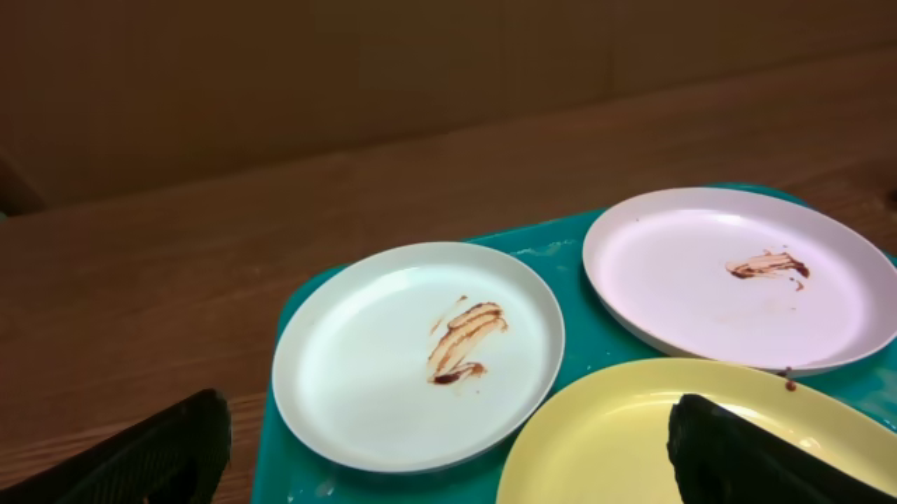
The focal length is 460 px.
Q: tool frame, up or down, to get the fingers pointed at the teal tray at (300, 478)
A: Down
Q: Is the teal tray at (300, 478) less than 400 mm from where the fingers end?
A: Yes
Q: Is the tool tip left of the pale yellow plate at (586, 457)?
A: Yes
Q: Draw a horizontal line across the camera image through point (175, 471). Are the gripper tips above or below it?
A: Above
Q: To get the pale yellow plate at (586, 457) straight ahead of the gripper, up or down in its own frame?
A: Down
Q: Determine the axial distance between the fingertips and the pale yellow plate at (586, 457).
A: ~8.6 cm
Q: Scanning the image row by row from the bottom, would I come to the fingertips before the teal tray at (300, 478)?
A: No
